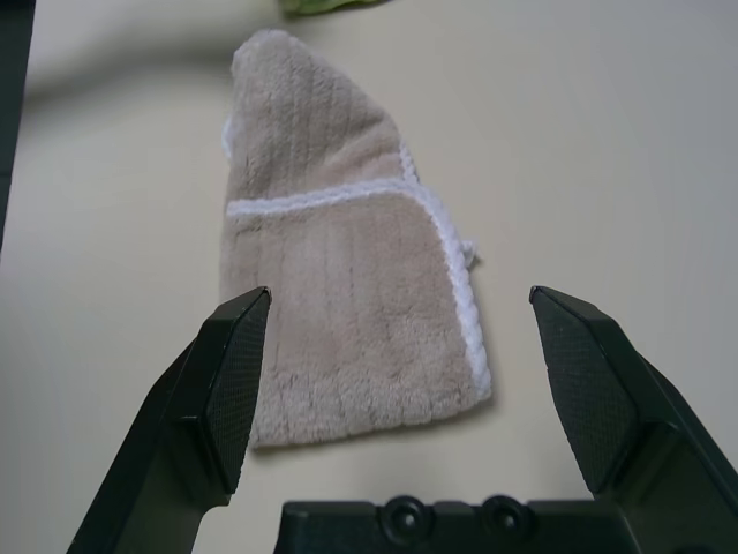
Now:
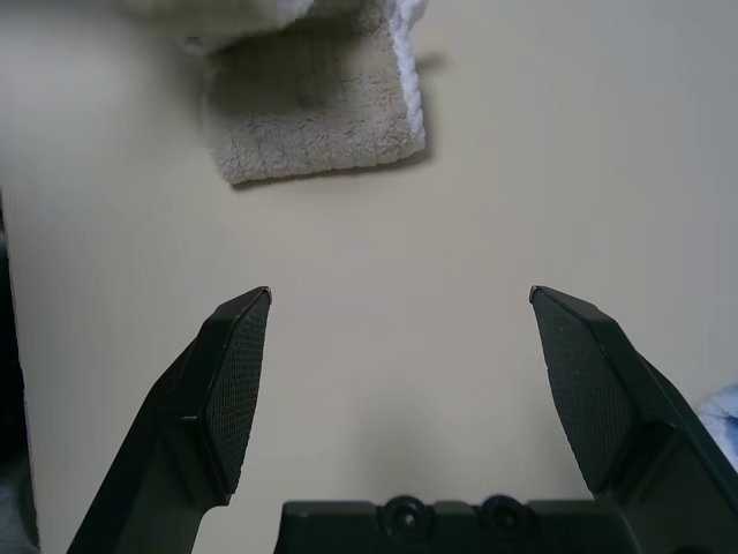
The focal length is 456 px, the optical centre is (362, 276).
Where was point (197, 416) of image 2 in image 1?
on the gripper
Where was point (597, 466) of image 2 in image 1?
on the gripper
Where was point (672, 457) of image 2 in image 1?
on the gripper
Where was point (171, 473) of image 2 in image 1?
on the gripper
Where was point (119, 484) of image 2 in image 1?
on the gripper
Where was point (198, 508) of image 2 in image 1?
on the gripper
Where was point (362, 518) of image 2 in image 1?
on the gripper
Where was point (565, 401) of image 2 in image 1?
on the gripper
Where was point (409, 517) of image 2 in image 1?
on the gripper
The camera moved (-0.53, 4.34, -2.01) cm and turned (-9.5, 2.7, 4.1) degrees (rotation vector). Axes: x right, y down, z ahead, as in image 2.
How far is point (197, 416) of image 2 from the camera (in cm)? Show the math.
Match in image 1: it moves with the camera, so can't triangulate
Estimated depth ≈ 7.7 cm
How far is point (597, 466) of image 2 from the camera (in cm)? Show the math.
Match in image 1: it moves with the camera, so can't triangulate
Estimated depth ≈ 8.6 cm
